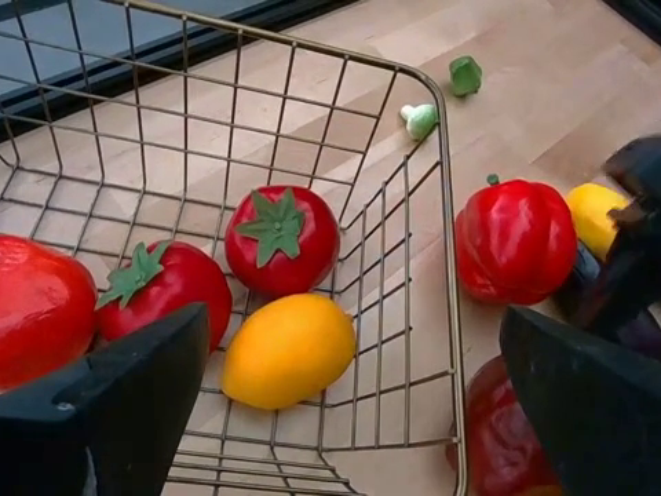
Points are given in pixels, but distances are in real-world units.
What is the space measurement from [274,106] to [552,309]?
0.891ft

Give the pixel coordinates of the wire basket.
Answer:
[420,219]

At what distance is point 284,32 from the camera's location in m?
0.41

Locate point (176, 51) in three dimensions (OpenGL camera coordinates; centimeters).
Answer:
(-12.4, 15.8, -35.4)

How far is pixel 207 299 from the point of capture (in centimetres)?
23.3

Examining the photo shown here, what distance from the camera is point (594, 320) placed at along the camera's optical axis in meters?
0.20

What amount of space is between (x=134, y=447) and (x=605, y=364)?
0.08m

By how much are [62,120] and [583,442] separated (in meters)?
0.36

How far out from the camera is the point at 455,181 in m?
0.38

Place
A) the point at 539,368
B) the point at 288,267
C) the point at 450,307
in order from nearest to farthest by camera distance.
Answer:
the point at 539,368, the point at 450,307, the point at 288,267

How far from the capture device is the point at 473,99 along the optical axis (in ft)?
1.42

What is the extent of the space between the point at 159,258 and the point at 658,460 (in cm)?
21.1

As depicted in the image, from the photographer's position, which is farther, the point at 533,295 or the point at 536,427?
the point at 533,295

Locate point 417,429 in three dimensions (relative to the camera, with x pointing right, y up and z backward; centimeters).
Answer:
(5.4, -11.3, -27.9)

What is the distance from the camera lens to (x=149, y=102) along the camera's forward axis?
0.34m

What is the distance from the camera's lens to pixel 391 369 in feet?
0.96

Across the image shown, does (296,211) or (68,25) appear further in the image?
(68,25)

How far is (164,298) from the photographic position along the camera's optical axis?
219mm
